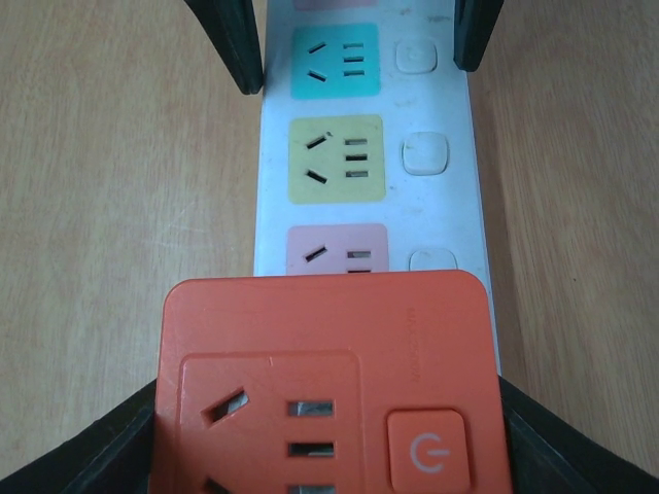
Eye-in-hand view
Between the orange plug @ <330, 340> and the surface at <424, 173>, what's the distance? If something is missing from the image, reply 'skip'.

8.7 cm.

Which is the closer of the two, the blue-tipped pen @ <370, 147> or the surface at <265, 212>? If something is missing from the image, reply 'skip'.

skip

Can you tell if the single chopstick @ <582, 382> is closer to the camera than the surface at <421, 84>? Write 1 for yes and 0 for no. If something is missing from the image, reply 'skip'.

skip

